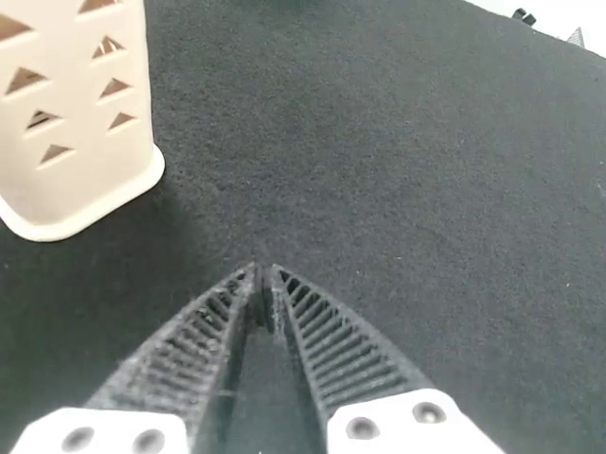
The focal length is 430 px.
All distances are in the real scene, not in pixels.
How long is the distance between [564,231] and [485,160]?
0.200ft

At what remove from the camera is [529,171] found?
0.895 ft

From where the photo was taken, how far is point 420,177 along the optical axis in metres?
0.250

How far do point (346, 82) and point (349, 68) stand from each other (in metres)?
0.016

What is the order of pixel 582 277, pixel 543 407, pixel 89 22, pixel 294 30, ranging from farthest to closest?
1. pixel 294 30
2. pixel 582 277
3. pixel 543 407
4. pixel 89 22

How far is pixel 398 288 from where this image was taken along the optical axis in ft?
0.678

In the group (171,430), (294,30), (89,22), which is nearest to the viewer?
(171,430)

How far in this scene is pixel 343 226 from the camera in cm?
21.9

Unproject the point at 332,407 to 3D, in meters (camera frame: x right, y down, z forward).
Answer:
(0.007, 0.036, 0.084)

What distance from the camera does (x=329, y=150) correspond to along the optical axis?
0.807 ft

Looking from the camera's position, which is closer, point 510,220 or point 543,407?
point 543,407

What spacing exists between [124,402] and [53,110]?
4.13 inches

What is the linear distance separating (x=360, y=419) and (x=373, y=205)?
16.3 centimetres

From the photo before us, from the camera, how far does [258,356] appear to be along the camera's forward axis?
0.572 feet

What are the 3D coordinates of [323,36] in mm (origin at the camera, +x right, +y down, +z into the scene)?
(18, -130, 305)

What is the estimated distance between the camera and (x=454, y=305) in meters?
0.208

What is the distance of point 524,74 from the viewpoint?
334mm

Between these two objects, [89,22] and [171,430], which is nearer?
[171,430]

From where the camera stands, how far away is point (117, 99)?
0.531 feet

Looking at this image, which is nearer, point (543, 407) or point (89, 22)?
point (89, 22)

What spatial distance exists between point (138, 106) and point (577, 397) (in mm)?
230

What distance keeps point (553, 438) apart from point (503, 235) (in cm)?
10.1

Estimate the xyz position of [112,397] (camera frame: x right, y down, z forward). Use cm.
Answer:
(-3.6, 3.4, 8.4)
